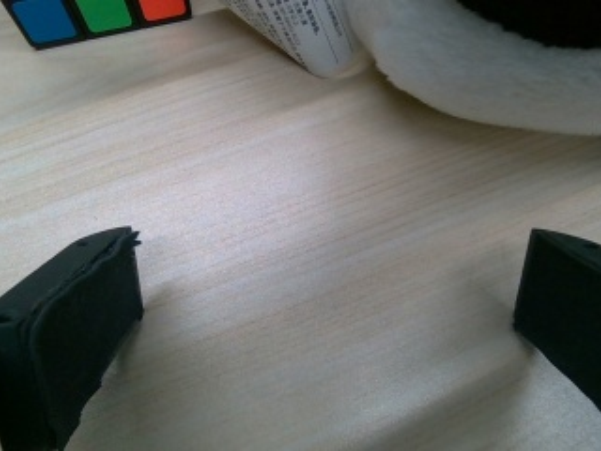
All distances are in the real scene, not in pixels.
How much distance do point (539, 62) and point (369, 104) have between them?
0.201 ft

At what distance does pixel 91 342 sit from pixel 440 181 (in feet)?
0.313

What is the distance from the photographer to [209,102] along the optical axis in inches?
5.06

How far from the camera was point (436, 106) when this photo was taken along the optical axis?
0.096 m

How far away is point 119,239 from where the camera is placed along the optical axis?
8.1 centimetres

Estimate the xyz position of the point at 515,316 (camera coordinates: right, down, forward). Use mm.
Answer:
(52, 22, 99)

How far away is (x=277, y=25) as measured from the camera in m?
0.120

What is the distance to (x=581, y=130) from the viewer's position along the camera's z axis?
0.087m

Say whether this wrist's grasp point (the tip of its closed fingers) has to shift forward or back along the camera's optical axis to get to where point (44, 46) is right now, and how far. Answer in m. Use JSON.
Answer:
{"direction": "forward", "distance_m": 0.022}

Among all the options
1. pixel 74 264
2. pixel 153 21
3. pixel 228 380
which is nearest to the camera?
pixel 74 264

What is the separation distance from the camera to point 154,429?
88mm

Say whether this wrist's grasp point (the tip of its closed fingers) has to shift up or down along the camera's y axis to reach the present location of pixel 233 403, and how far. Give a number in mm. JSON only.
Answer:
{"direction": "down", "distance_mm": 32}

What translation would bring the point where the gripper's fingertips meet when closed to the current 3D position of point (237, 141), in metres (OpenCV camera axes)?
(-0.026, -0.033, 0.008)

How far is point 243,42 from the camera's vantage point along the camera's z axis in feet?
0.461

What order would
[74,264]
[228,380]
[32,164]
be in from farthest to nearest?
[32,164] → [228,380] → [74,264]

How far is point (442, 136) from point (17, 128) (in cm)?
13.0

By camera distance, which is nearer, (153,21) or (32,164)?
(32,164)

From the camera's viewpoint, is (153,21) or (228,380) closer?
(228,380)

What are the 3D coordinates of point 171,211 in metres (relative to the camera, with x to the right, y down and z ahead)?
(-0.035, -0.004, 0.111)

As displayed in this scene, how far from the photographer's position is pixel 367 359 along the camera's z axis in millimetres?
95

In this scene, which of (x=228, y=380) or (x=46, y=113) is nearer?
(x=228, y=380)

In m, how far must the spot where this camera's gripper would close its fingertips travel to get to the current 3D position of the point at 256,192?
0.026

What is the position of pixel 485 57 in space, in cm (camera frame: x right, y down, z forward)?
(3.5, -3.2, 7.7)

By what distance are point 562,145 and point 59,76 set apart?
161mm

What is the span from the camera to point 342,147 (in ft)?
0.398

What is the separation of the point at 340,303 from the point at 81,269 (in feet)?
0.192

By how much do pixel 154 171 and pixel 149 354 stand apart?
0.051 m
